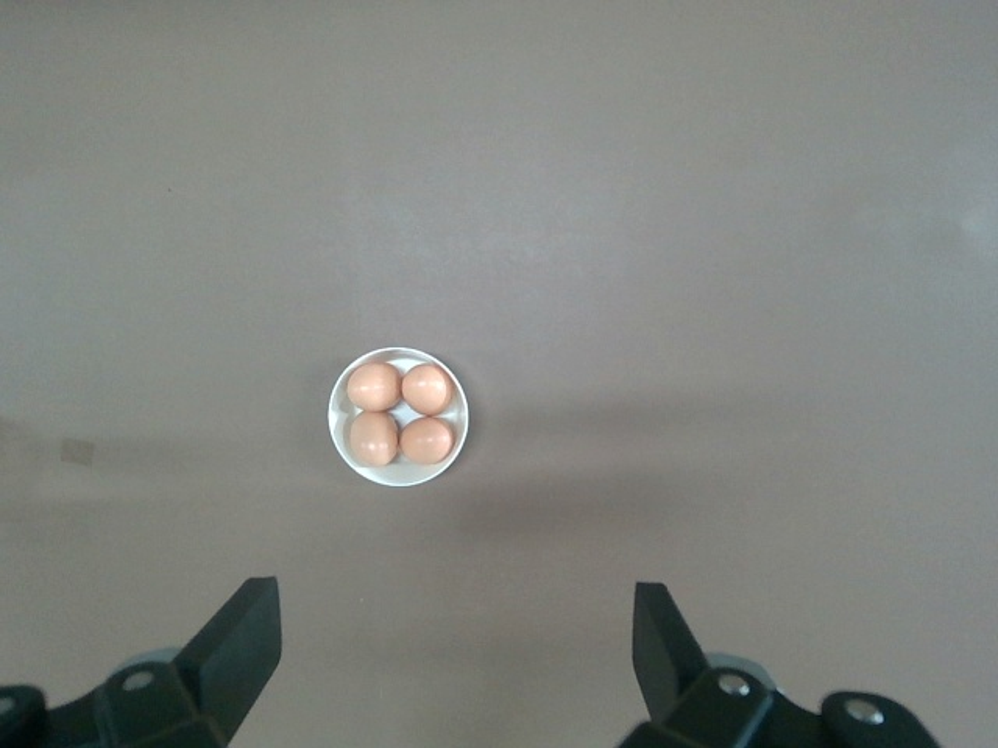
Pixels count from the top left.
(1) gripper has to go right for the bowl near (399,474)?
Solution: No
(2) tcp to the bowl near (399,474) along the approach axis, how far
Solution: 35 centimeters
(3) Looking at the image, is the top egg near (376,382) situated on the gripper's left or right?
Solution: Left
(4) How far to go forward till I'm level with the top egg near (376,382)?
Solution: 34 centimeters
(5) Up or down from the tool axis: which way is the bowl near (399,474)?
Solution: Down
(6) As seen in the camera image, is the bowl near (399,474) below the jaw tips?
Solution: No
